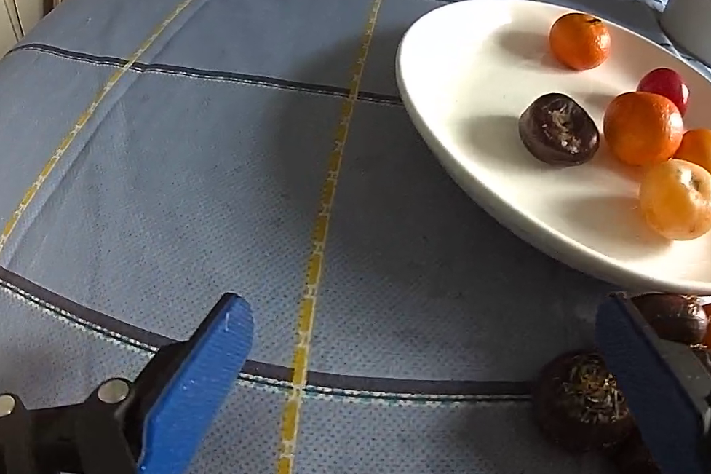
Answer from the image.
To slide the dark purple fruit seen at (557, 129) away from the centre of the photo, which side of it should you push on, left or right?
left
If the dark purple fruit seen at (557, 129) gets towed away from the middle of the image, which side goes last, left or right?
left
